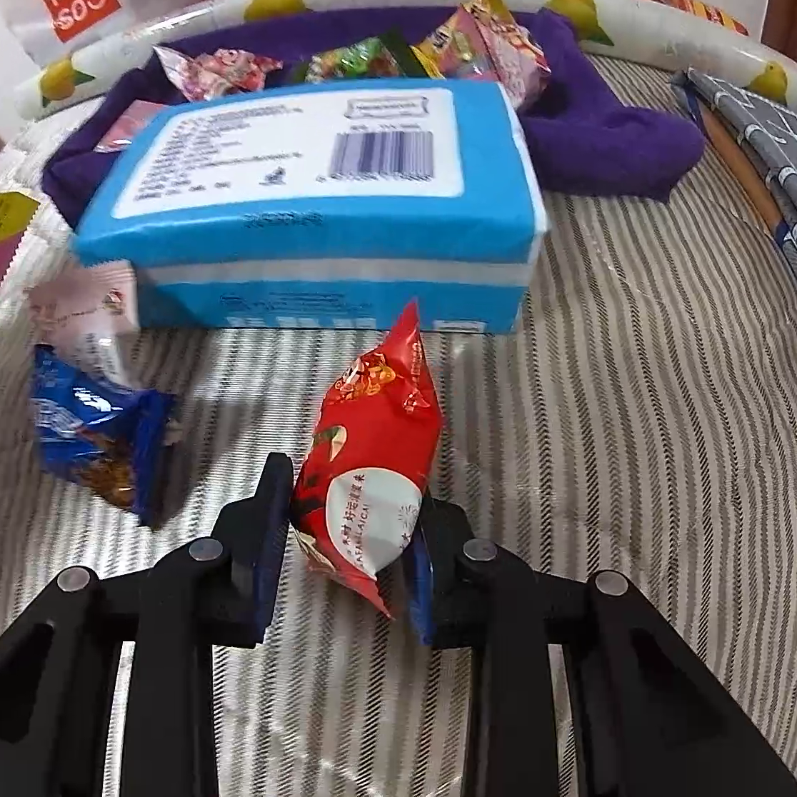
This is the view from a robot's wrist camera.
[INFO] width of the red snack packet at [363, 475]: 2.8 centimeters
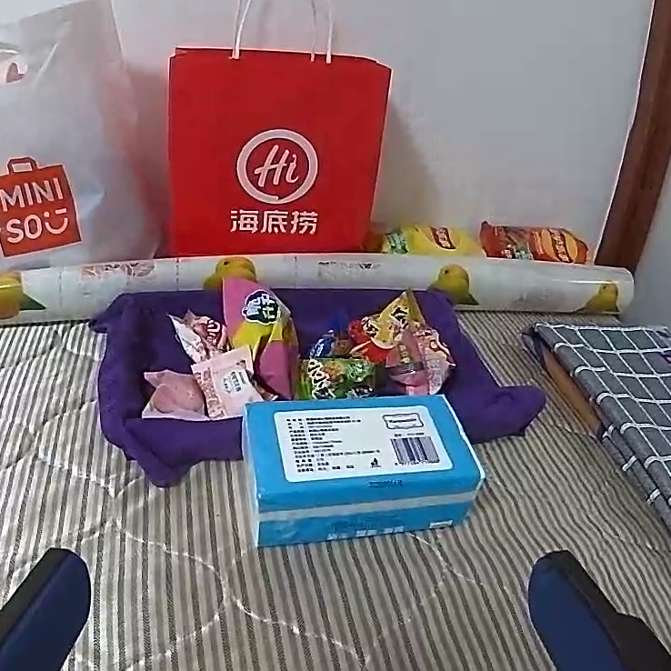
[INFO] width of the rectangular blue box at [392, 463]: 9.6 centimeters
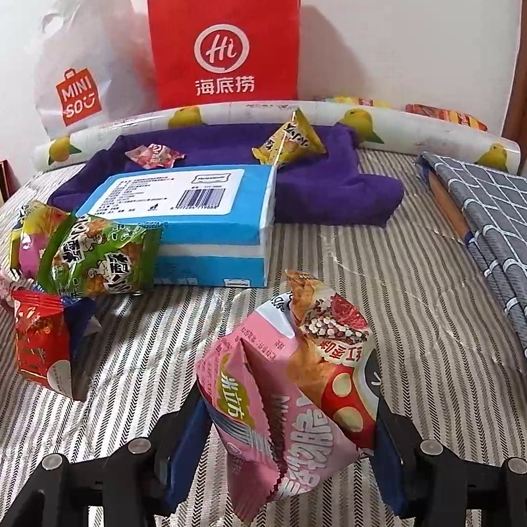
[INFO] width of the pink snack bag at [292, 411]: 5.4 centimeters
